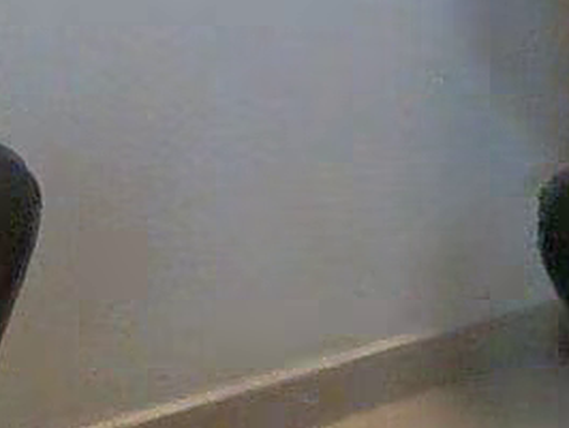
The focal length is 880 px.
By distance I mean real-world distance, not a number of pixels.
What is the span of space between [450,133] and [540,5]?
5.79 inches

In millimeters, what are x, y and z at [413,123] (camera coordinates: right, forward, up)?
(124, 849, 89)

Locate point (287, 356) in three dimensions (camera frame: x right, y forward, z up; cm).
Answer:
(0.2, 97.3, -15.3)

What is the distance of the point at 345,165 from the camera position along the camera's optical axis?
2.798 ft

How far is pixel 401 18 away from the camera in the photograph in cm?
78.6

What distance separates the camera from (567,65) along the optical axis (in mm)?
861

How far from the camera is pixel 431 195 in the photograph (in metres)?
0.90

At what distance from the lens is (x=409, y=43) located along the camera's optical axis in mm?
802

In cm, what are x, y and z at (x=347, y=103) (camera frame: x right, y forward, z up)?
(5.8, 81.8, 10.4)

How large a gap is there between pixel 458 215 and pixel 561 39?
0.672 feet

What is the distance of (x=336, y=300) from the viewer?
946 millimetres

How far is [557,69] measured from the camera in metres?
0.86

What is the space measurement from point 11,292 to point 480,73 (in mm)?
788

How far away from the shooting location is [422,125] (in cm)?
85.2

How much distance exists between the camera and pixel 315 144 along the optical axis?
831 mm
